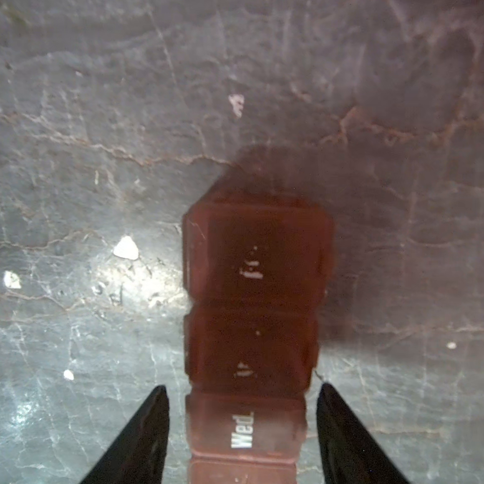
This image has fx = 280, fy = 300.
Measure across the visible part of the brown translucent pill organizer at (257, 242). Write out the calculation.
Physical span ~ 4.0 cm
Edges: (185, 347), (318, 347)
Apparent span = 318 - 185 = 133 px
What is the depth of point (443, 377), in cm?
11.2
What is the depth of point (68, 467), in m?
0.139
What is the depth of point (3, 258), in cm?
10.5
